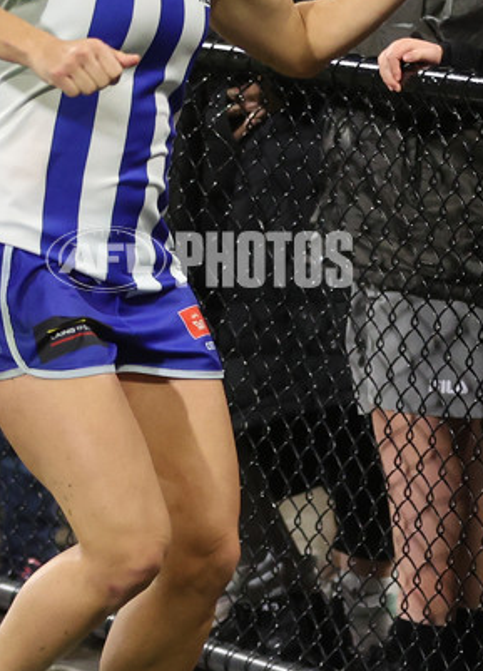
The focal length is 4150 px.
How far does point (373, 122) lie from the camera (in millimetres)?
8551

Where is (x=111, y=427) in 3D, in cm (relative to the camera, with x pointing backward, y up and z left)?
(-690, -15, 22)

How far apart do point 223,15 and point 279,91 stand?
118cm

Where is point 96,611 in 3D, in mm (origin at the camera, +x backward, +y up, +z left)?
(-7015, -465, 245)

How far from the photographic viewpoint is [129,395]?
7177mm

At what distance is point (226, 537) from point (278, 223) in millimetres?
2007

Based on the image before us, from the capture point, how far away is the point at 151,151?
714cm

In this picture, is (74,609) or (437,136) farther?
(437,136)

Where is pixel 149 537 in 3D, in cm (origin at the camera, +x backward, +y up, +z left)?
(-691, -34, 15)

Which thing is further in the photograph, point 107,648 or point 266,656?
point 266,656

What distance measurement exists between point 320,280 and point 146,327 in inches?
78.2

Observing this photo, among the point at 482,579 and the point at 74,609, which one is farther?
the point at 482,579

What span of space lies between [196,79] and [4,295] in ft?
7.43

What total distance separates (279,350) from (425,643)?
2.97 ft

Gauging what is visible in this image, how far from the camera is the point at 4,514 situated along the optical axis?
1037 centimetres

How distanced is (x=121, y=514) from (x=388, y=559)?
8.15ft

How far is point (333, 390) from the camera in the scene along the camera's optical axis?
922 cm

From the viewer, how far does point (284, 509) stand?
11919mm

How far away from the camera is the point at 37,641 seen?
712cm

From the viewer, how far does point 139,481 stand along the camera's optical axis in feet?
22.7

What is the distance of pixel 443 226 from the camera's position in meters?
8.47
